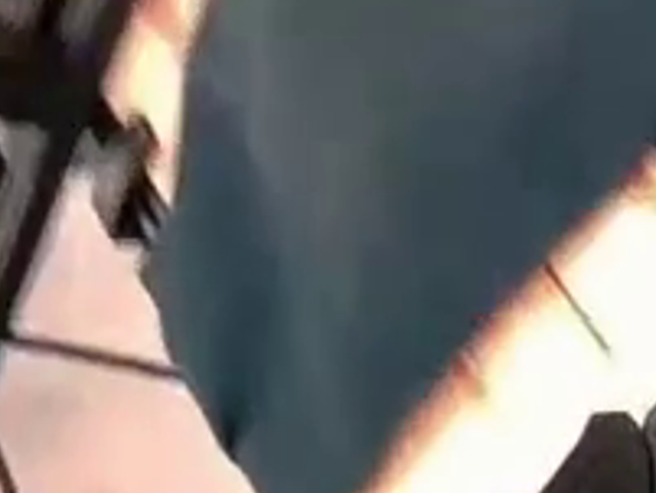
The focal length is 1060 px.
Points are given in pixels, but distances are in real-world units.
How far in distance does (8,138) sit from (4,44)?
6.8 centimetres

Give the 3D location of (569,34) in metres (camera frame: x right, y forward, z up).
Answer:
(0.065, 0.277, 0.057)

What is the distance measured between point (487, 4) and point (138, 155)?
0.884ft

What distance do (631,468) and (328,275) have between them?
0.919 ft

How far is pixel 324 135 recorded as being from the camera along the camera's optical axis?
34.3 centimetres

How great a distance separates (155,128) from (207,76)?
0.366 ft

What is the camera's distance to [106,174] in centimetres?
55.2

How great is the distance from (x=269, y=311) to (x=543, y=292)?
0.12m

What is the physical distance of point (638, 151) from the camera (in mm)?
271

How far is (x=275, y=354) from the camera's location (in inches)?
15.90

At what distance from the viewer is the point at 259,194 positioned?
1.266 ft

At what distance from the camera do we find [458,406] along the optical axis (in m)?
0.35

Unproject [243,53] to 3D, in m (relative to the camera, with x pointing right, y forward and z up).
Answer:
(-0.026, 0.381, 0.066)

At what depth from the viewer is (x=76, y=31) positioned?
1.822 ft

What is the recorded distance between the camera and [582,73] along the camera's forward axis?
27.6 centimetres

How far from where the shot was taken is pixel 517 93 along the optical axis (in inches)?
11.39

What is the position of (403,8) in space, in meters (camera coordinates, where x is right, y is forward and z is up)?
(0.023, 0.308, 0.068)
